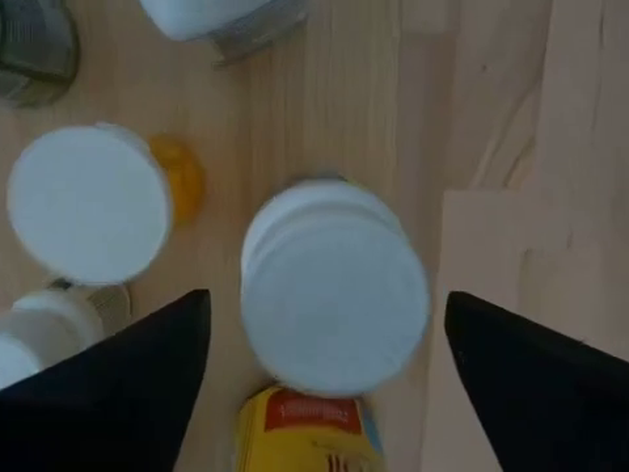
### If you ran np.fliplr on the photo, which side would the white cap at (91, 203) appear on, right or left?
right

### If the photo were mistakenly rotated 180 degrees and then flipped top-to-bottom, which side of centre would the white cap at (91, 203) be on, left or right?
right

